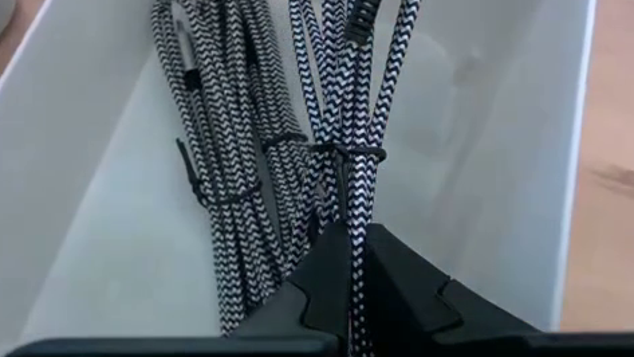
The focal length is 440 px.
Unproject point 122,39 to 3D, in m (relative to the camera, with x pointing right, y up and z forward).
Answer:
(-0.068, 0.048, 0.152)

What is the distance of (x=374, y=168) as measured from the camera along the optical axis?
105 mm

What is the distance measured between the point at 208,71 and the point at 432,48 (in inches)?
3.57

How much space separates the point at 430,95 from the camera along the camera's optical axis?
0.174m

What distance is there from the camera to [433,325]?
0.061 metres

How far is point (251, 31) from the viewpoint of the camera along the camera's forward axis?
156 millimetres

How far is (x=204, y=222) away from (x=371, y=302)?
0.273 ft

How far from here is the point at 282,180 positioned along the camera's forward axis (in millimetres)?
145

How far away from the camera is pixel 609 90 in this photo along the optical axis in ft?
0.598

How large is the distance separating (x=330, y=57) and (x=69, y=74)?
0.081 meters

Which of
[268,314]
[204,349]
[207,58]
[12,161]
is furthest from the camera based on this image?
[207,58]

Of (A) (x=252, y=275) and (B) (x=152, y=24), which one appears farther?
(B) (x=152, y=24)

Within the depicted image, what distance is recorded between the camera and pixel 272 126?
15.1 centimetres

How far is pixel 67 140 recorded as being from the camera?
0.463 ft

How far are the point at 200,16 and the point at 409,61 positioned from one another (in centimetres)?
8.3

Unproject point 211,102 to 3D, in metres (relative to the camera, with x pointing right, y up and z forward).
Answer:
(-0.035, 0.025, 0.145)

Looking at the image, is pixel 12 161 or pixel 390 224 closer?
pixel 12 161

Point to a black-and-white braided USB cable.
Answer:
(351, 83)
